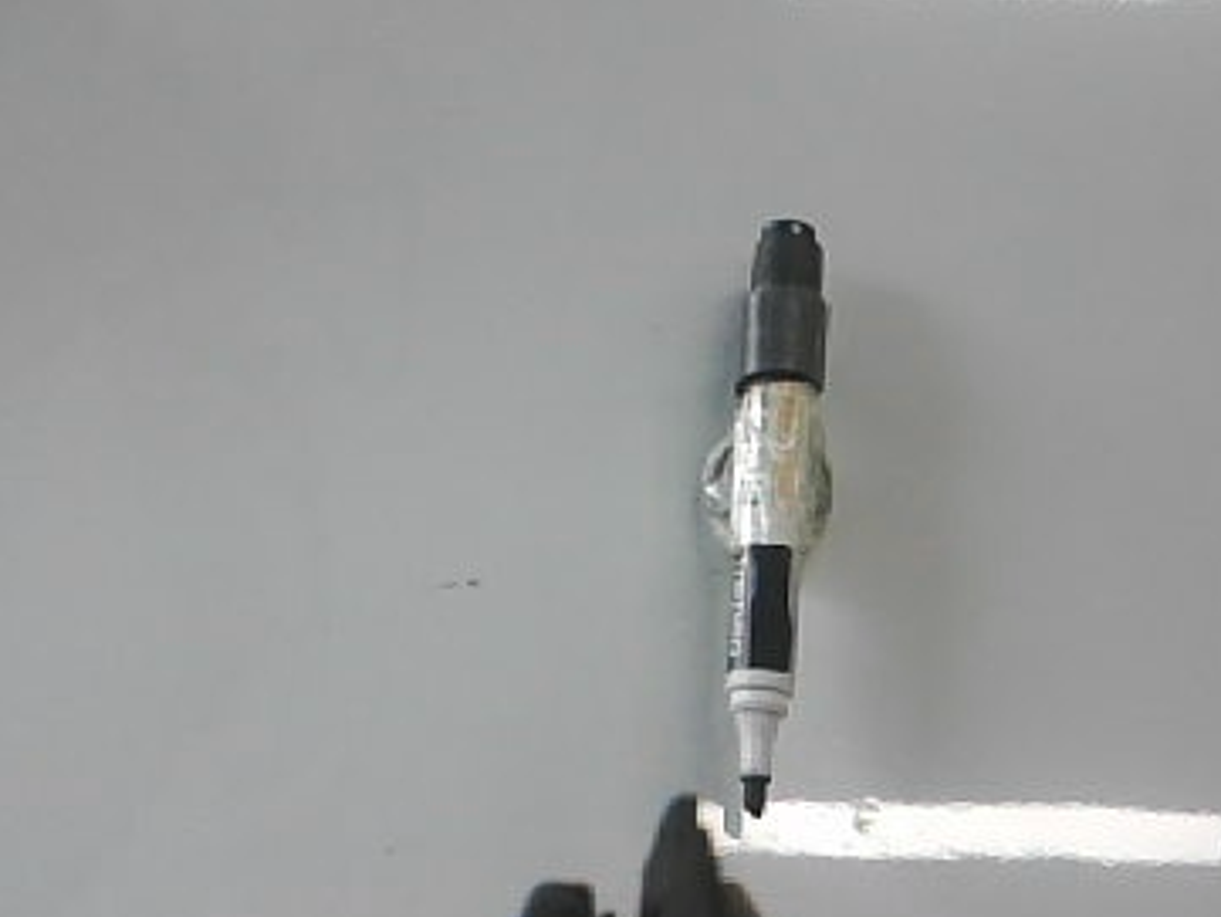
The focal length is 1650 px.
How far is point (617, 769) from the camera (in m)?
0.374
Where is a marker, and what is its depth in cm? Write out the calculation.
Location: (772, 475)
Endpoints: (764, 228), (774, 746)
Span in pixels = sqrt((774 - 764)^2 + (746 - 228)^2) = 518 px
Real span: about 11.9 cm
Distance from the camera = focal length * real span / span in pixels = 1650 * 11.9 / 518 = 37.9 cm
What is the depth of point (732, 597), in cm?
38.3
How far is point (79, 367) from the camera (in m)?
0.393
